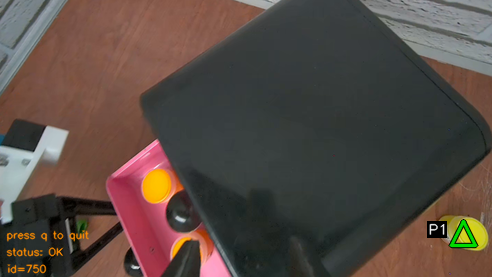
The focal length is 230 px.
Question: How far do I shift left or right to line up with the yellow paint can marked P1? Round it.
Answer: right by 25 centimetres

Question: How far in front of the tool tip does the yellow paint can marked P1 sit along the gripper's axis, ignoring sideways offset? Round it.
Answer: roughly 13 centimetres

